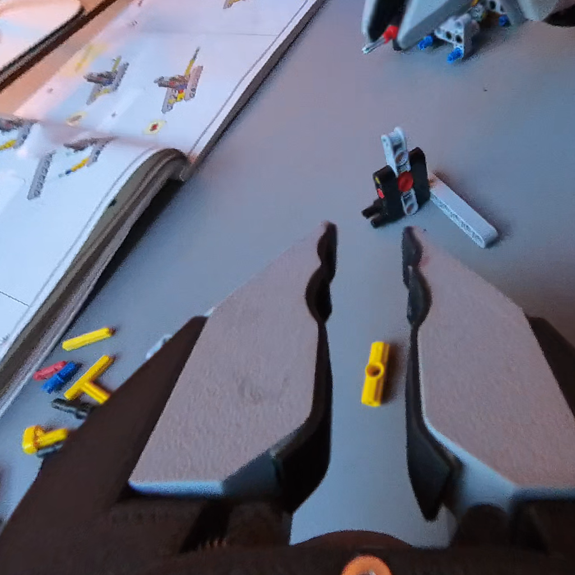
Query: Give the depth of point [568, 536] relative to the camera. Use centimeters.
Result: About 5.3 cm from the camera.
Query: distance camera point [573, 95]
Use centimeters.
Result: 21.4 cm.
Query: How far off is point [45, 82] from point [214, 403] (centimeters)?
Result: They're about 42.9 cm apart.
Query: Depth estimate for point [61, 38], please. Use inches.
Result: About 18.2 in.
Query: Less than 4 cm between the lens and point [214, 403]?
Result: no
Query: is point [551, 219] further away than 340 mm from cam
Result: no
